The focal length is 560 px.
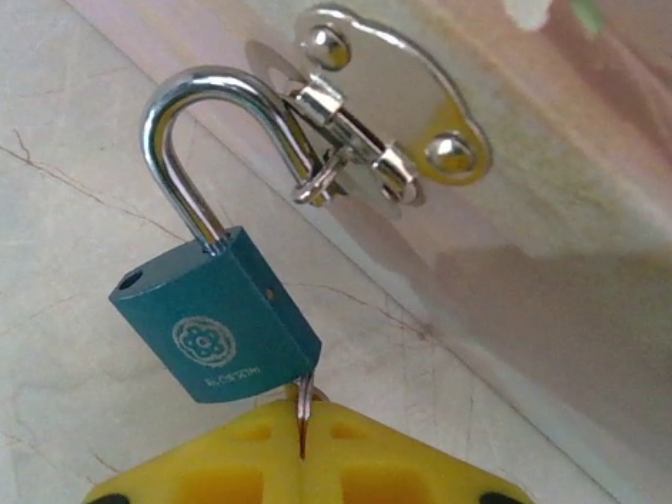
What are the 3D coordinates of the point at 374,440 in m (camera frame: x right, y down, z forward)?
(0.005, 0.026, 0.079)

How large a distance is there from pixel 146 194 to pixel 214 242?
0.047 metres

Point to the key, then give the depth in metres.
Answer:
[303, 399], 0.090 metres

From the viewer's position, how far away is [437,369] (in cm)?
13.3

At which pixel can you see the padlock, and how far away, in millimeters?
(217, 321), 86 millimeters

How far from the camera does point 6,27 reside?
4.63 inches

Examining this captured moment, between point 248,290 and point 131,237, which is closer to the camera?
point 248,290

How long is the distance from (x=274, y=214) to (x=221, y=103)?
30 millimetres

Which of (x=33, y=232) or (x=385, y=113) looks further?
(x=33, y=232)

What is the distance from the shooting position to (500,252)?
0.073 metres

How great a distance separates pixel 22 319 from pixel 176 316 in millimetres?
49

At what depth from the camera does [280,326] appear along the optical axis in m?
0.086

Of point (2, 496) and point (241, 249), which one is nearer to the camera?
point (241, 249)

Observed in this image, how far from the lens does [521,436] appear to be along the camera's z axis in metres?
0.136

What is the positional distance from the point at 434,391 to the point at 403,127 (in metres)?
0.085

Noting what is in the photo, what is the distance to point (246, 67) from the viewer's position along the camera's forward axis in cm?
8.1

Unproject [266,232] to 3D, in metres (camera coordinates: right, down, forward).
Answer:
(-0.016, -0.005, 0.127)

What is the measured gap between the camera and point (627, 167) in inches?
1.94

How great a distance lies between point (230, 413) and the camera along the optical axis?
0.121 m
